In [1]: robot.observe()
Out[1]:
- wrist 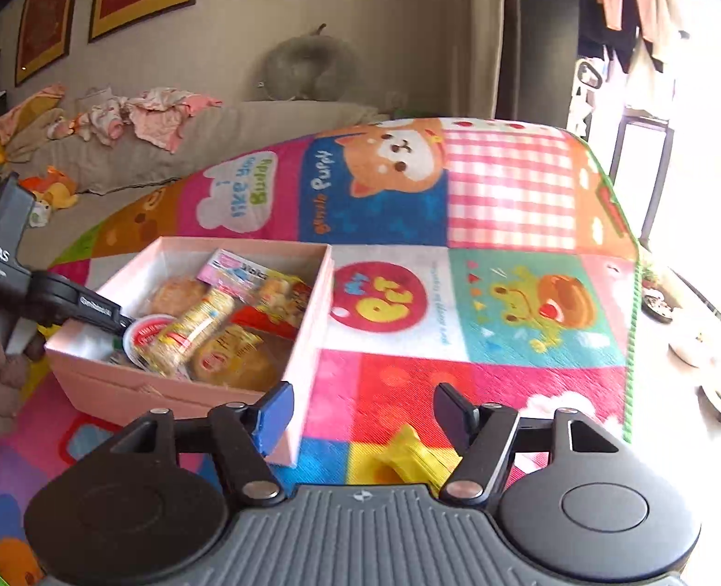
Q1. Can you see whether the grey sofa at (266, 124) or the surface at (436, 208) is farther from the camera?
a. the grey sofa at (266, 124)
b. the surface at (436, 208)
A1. a.

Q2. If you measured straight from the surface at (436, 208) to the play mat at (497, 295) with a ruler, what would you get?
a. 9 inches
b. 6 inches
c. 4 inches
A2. b.

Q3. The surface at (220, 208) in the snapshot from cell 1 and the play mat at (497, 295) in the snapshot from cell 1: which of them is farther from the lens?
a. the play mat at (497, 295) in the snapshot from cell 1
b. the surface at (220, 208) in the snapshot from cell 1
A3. b.

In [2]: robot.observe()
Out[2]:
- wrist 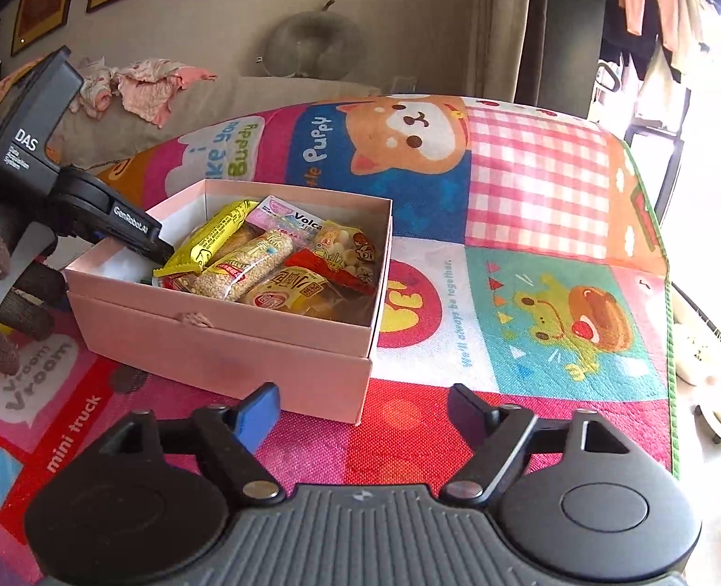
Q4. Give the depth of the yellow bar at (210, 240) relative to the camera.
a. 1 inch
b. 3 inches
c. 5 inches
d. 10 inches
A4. d.

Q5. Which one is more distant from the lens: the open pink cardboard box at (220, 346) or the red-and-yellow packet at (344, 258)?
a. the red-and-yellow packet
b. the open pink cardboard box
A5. a.

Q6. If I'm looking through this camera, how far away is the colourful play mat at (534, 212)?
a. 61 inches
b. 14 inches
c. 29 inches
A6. b.

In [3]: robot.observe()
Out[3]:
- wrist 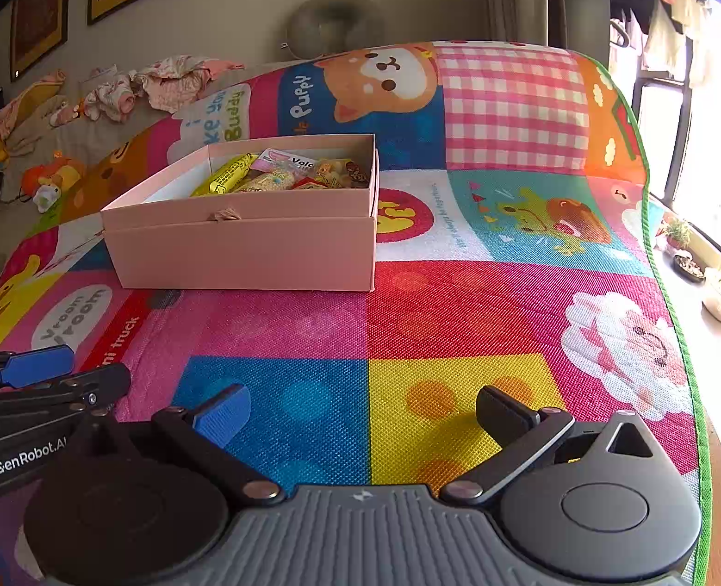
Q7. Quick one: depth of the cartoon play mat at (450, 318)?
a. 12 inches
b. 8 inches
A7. b.

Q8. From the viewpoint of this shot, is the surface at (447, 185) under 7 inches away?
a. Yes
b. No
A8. b.

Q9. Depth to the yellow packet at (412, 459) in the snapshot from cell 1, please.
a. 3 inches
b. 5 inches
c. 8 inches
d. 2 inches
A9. c.

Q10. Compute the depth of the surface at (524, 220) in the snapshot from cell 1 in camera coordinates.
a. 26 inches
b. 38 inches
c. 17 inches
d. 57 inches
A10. c.

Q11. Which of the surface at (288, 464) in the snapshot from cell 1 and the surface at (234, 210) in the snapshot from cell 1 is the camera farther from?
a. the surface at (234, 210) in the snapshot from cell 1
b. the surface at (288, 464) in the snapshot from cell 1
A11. a.

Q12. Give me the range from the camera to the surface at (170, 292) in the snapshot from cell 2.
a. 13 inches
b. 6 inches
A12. b.

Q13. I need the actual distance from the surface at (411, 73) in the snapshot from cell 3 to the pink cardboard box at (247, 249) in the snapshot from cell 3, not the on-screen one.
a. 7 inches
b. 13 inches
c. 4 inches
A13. b.

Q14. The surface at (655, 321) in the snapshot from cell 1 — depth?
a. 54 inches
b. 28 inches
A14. a.

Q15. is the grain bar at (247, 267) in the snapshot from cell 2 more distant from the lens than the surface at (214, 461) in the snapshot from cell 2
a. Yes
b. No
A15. a.

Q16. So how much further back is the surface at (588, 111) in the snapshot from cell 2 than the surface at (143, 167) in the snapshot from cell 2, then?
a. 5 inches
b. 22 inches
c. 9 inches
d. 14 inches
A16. d.

